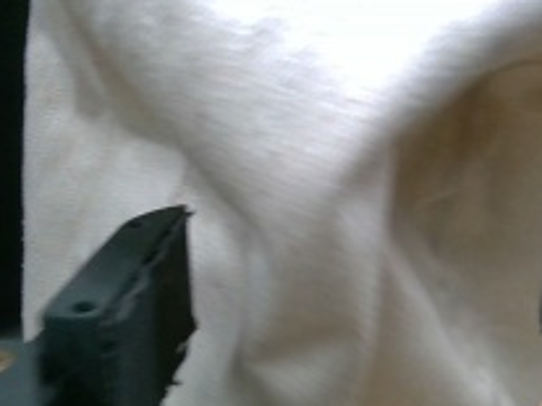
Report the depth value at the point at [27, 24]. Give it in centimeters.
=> 122.4 centimeters
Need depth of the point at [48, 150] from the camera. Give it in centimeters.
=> 18.8 centimeters
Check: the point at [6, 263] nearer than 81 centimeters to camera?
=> no
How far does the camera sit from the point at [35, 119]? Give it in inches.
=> 7.6 inches
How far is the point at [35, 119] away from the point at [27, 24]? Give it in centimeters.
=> 116.6 centimeters
